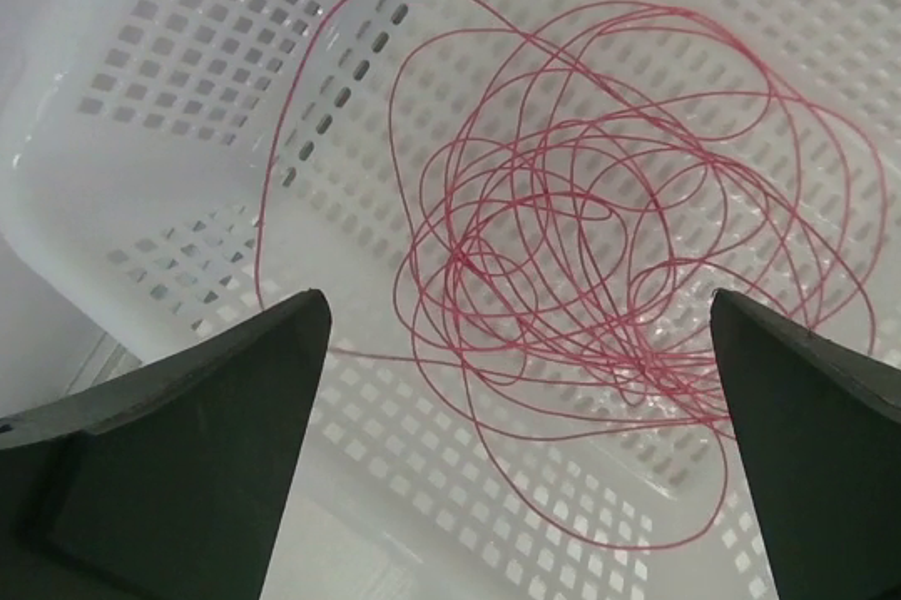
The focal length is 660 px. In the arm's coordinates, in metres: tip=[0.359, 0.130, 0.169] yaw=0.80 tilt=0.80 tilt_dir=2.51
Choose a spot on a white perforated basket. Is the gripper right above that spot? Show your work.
White perforated basket: pixel (186, 20)
Where the gripper would land: (569, 235)
Error right in the image ≈ -0.142 m
Error up in the image ≈ 0.088 m
Image right, in the arm's axes = (cos(yaw), sin(yaw)) = (cos(0.80), sin(0.80)) = (0.697, 0.717)
Image up, in the arm's axes = (-sin(yaw), cos(yaw)) = (-0.717, 0.697)
Move = error right · image right + error up · image up = -0.142 · (0.697, 0.717) + 0.088 · (-0.717, 0.697) = (-0.162, -0.040) m
New position = tip + move = (0.359, 0.130) + (-0.162, -0.040) = (0.197, 0.090) m
Distance to move = √((-0.162)² + (-0.040)²) = 0.167 m
Lined up (within 0.02 m)? 0.167 ≥ 0.02, so no
